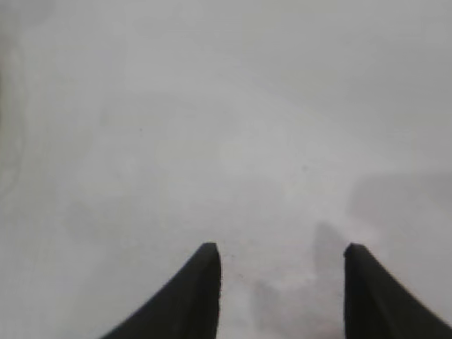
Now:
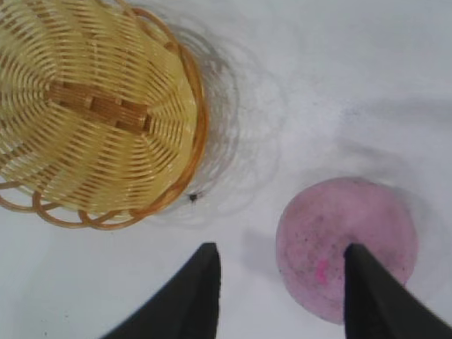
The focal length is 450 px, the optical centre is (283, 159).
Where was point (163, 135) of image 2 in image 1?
hidden
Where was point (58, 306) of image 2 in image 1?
out of view
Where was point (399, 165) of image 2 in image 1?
out of view
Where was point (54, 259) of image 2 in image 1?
out of view
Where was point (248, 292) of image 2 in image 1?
out of view
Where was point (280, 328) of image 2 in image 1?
out of view
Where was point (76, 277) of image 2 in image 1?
out of view
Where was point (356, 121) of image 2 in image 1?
hidden
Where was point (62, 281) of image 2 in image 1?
out of view
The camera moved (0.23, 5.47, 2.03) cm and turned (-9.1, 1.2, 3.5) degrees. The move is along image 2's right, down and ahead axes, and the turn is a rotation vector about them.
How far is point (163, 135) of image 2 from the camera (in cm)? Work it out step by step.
Same point in image 1: hidden, so can't triangulate
Depth ≈ 24.9 cm
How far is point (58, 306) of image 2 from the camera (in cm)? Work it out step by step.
Same point in image 1: out of view, so can't triangulate
Depth ≈ 30.8 cm
